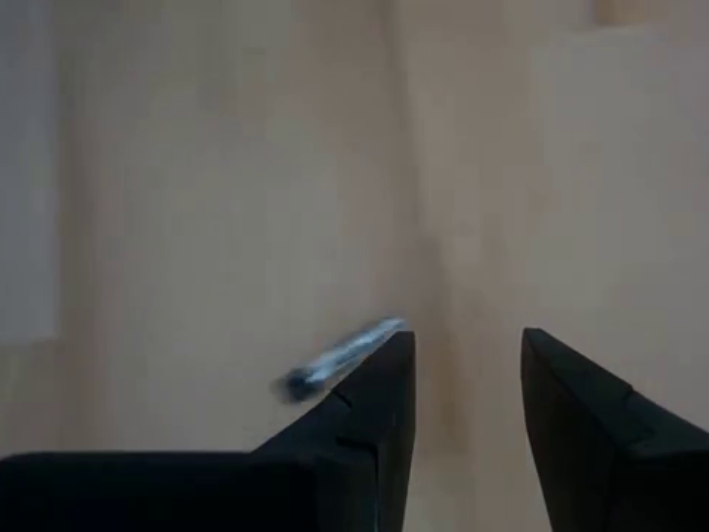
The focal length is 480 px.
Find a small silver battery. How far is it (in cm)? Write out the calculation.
Location: (340, 356)
Endpoints: (283, 395), (404, 321)
Size in pixels = sqrt((404 - 283)^2 + (395 - 321)^2) = 142 px
True size ≈ 4.7 cm
Distance from the camera = focal length * true size / size in pixels = 480 * 4.7 / 142 = 15.9 cm
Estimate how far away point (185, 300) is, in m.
0.169
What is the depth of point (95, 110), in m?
0.185
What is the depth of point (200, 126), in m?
0.180
